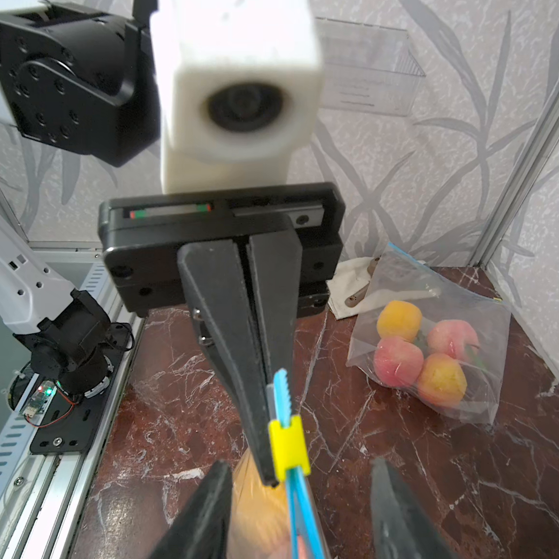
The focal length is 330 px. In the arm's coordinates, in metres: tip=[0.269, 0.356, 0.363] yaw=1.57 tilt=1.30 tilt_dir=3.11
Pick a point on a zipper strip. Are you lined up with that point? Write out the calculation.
Zipper strip: pixel (281, 392)
Spot straight below the gripper: (300, 476)
Gap right in the image ≈ -0.006 m
Gap up in the image ≈ 0.022 m
Image right, in the arm's axes = (cos(yaw), sin(yaw)) = (cos(1.57), sin(1.57)) = (0.001, 1.000)
Image up, in the arm's axes = (-sin(yaw), cos(yaw)) = (-1.000, 0.001)
Move = gap right * image right + gap up * image up = -0.006 * (0.001, 1.000) + 0.022 * (-1.000, 0.001) = (-0.022, -0.006) m
Target = tip + move = (0.269, 0.356) + (-0.022, -0.006) = (0.247, 0.350) m
Distance to move = sqrt((-0.022)^2 + (-0.006)^2) = 0.023 m
Lined up (within 0.02 m)? 0.023 >= 0.02, so no
